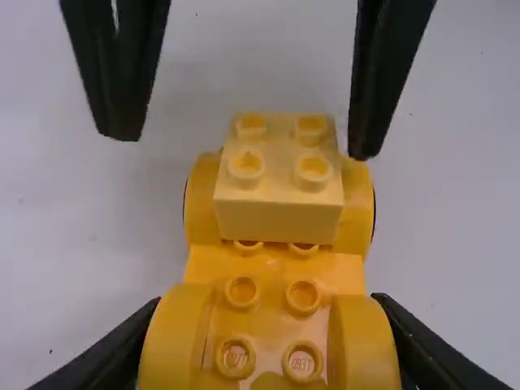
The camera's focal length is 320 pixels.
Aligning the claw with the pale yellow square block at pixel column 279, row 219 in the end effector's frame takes 0.00 meters to the right and 0.03 meters up.
